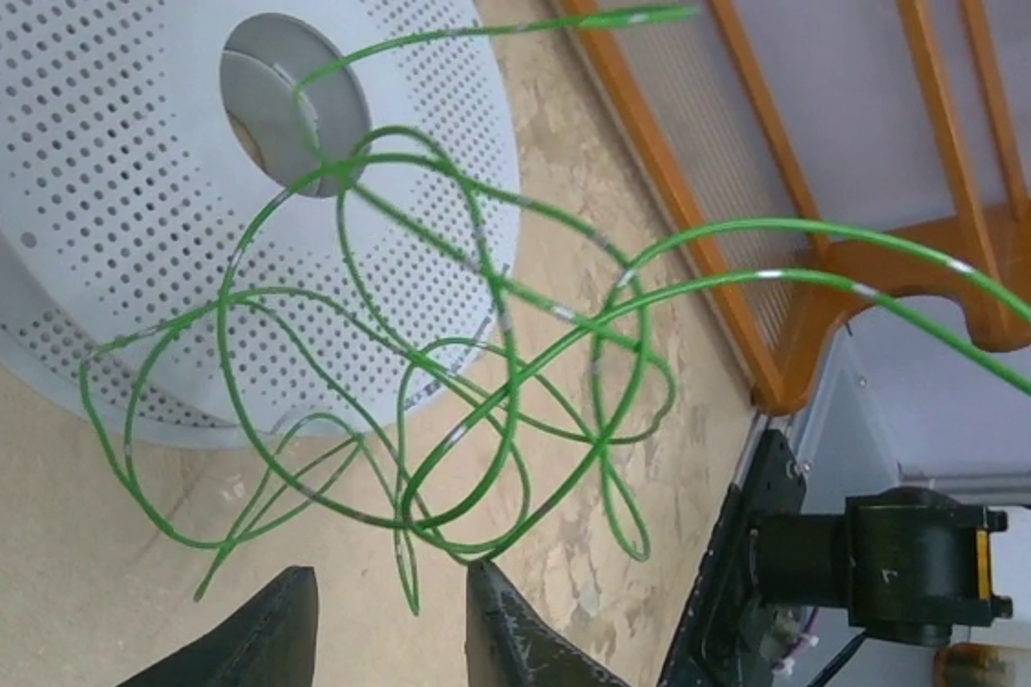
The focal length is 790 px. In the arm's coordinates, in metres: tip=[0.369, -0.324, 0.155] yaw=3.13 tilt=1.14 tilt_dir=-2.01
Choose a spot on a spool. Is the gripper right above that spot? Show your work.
Spool: at (81, 187)
Going straight down, the gripper lands at: (108, 569)
Gap right in the image ≈ -0.039 m
Gap up in the image ≈ 0.092 m
Image right, in the arm's axes = (cos(yaw), sin(yaw)) = (cos(3.13), sin(3.13)) = (-1.000, 0.012)
Image up, in the arm's axes = (-sin(yaw), cos(yaw)) = (-0.012, -1.000)
Move = gap right * image right + gap up * image up = -0.039 * (-1.000, 0.012) + 0.092 * (-0.012, -1.000) = (0.038, -0.092) m
Goal = tip + move = (0.369, -0.324) + (0.038, -0.092) = (0.407, -0.416) m
Distance to move = sqrt(0.038^2 + (-0.092)^2) = 0.100 m
Lined up (within 0.02 m)? 0.100 >= 0.02, so no
